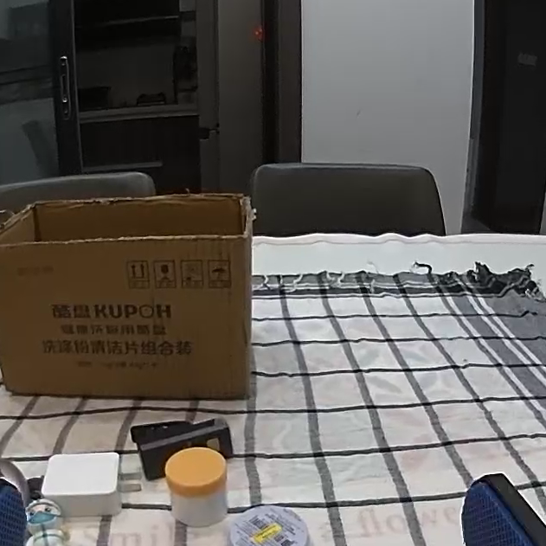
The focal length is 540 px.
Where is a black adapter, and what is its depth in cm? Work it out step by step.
Pixel: (182, 437)
Opposite edges: (137, 455), (229, 427)
Apparent span = sqrt((229 - 137)**2 + (455 - 427)**2) = 96 px
True span ~ 7.0 cm
Depth = focal length * true span / apparent span = 540 * 7.0 / 96 = 39.4 cm
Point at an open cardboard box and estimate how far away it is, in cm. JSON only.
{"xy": [121, 303], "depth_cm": 42.4}
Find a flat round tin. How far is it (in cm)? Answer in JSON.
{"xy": [267, 538], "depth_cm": 30.5}
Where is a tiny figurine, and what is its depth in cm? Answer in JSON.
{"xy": [45, 532], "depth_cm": 30.6}
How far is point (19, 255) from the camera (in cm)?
40.6
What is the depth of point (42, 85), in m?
1.564
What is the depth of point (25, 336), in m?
0.440
